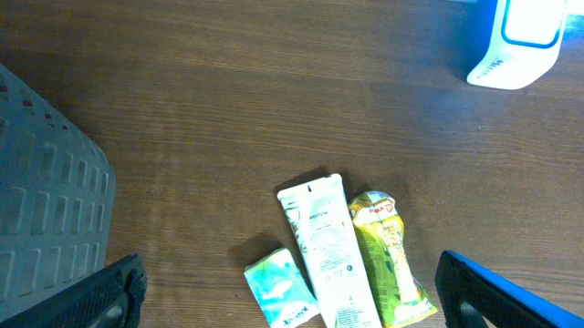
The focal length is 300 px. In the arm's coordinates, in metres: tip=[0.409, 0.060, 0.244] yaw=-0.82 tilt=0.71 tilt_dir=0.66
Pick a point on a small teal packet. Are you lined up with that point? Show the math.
Small teal packet: pixel (285, 297)
Where the gripper would land if lowered vertically: (274, 249)
Error right in the image ≈ 0.012 m
Error up in the image ≈ -0.047 m
Image right, in the arm's axes = (cos(yaw), sin(yaw)) = (cos(-0.82), sin(-0.82)) = (0.682, -0.731)
Image up, in the arm's axes = (-sin(yaw), cos(yaw)) = (0.731, 0.682)
Move = error right × image right + error up × image up = 0.012 × (0.682, -0.731) + (-0.047) × (0.731, 0.682) = (-0.026, -0.041) m
Goal = tip + move = (0.409, 0.060) + (-0.026, -0.041) = (0.383, 0.019) m
Length of the move = √((-0.026)² + (-0.041)²) = 0.049 m
Lined up (within 0.02 m)? 0.049 ≥ 0.02, so no
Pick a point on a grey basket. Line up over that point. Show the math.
Grey basket: pixel (57, 177)
Where the gripper would land if lowered vertically: (274, 249)
Error right in the image ≈ -0.162 m
Error up in the image ≈ 0.052 m
Image right, in the arm's axes = (cos(yaw), sin(yaw)) = (cos(-0.82), sin(-0.82)) = (0.682, -0.731)
Image up, in the arm's axes = (-sin(yaw), cos(yaw)) = (0.731, 0.682)
Move = error right × image right + error up × image up = -0.162 × (0.682, -0.731) + 0.052 × (0.731, 0.682) = (-0.072, 0.154) m
Goal = tip + move = (0.409, 0.060) + (-0.072, 0.154) = (0.337, 0.214) m
Length of the move = √((-0.072)² + 0.154²) = 0.170 m
Lined up before the move (within 0.02 m)? 0.170 ≥ 0.02, so no
